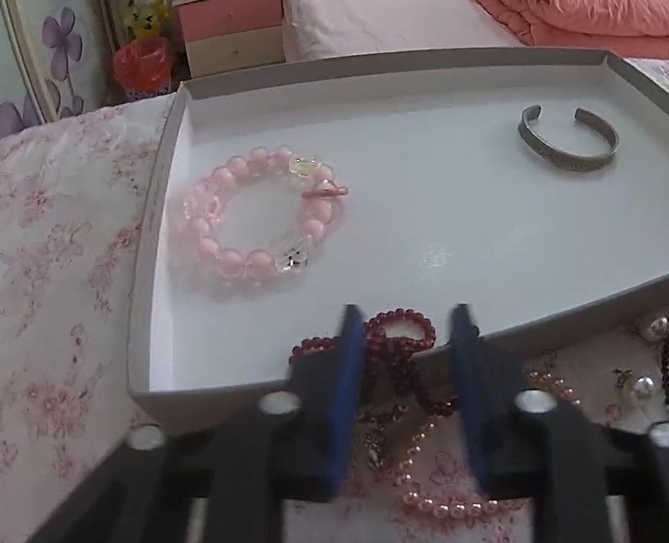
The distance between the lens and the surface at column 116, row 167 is 10.3 inches.
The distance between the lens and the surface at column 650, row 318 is 6.0 inches.
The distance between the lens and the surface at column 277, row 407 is 3.2 inches.
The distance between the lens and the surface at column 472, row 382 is 3.4 inches.
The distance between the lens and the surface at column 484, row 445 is 2.8 inches.
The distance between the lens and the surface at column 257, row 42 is 65.8 inches.
